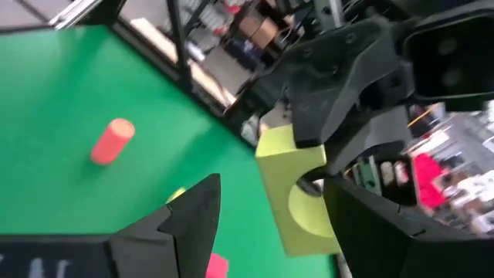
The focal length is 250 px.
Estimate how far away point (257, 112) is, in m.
0.58
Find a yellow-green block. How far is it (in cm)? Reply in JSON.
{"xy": [285, 161], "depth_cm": 10.4}
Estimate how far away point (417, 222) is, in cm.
6.3
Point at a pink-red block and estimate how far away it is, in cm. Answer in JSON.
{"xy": [218, 259], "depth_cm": 31.7}
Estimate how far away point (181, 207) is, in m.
0.07
